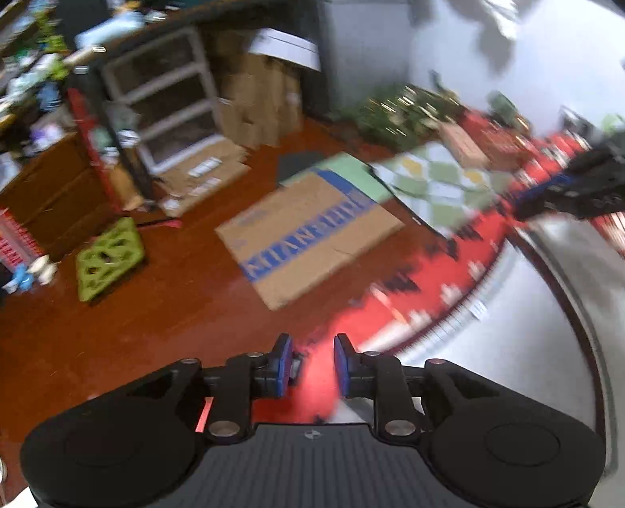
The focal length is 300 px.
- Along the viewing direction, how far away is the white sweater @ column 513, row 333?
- Around 169 mm.
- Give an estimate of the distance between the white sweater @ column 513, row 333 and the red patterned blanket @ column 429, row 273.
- Around 80 mm.
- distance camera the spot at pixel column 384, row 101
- Around 1260 mm.
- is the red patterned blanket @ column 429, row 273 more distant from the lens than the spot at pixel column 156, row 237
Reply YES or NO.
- NO.
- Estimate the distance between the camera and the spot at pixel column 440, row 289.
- Around 205 mm.
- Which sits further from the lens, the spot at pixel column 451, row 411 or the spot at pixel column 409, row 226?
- The spot at pixel column 409, row 226.
